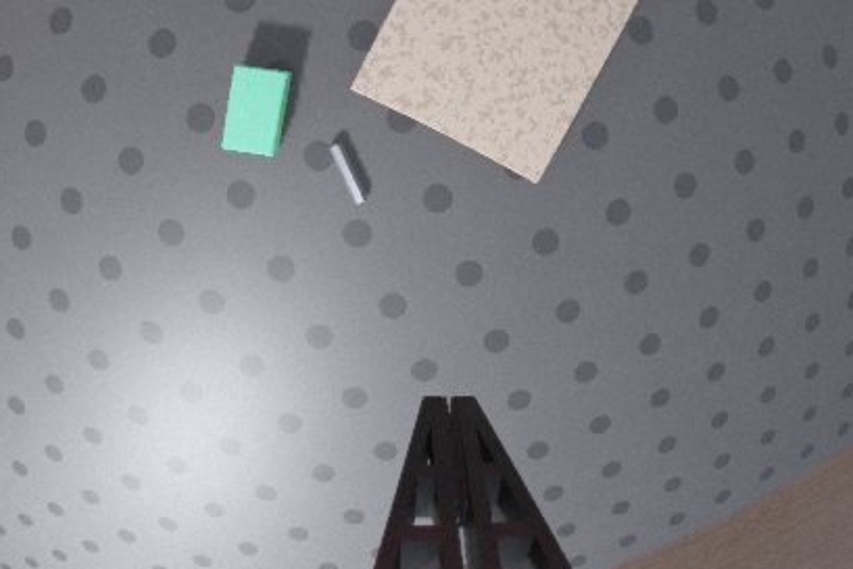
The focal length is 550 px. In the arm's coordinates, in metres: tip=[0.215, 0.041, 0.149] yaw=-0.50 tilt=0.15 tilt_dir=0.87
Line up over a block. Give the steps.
Block: pixel (255, 109)
Spot straight below the gripper: (394, 171)
Error right in the picture ≈ -0.078 m
Error up in the picture ≈ 0.042 m
Picture right, in the arm's axes = (cos(yaw), sin(yaw)) = (cos(-0.50), sin(-0.50)) = (0.878, -0.479)
Picture up, in the arm's axes = (-sin(yaw), cos(yaw)) = (0.479, 0.878)
Move = error right * picture right + error up * picture up = -0.078 * (0.878, -0.479) + 0.042 * (0.479, 0.878) = (-0.048, 0.074) m
Target = tip + move = (0.215, 0.041) + (-0.048, 0.074) = (0.167, 0.115) m
Length of the move = sqrt((-0.048)^2 + 0.074^2) = 0.088 m
Lined up before the move (within 0.02 m)? 0.088 >= 0.02, so no
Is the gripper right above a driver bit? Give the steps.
Driver bit: pixel (347, 174)
Spot straight below the gripper: (394, 171)
Error right in the picture ≈ -0.028 m
Error up in the picture ≈ 0.001 m
Picture right, in the arm's axes = (cos(yaw), sin(yaw)) = (cos(-0.50), sin(-0.50)) = (0.878, -0.479)
Picture up, in the arm's axes = (-sin(yaw), cos(yaw)) = (0.479, 0.878)
Move = error right * picture right + error up * picture up = -0.028 * (0.878, -0.479) + 0.001 * (0.479, 0.878) = (-0.024, 0.014) m
Target = tip + move = (0.215, 0.041) + (-0.024, 0.014) = (0.191, 0.055) m
Length of the move = sqrt((-0.024)^2 + 0.014^2) = 0.028 m
Lined up (within 0.02 m)? 0.028 >= 0.02, so no
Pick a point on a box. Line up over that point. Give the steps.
Box: pixel (505, 21)
Spot straight below the gripper: (394, 171)
Error right in the picture ≈ 0.060 m
Error up in the picture ≈ 0.090 m
Picture right, in the arm's axes = (cos(yaw), sin(yaw)) = (cos(-0.50), sin(-0.50)) = (0.878, -0.479)
Picture up, in the arm's axes = (-sin(yaw), cos(yaw)) = (0.479, 0.878)
Move = error right * picture right + error up * picture up = 0.060 * (0.878, -0.479) + 0.090 * (0.479, 0.878) = (0.096, 0.050) m
Target = tip + move = (0.215, 0.041) + (0.096, 0.050) = (0.311, 0.091) m
Length of the move = sqrt(0.096^2 + 0.050^2) = 0.108 m
Lined up before the move (within 0.02 m)? 0.108 >= 0.02, so no
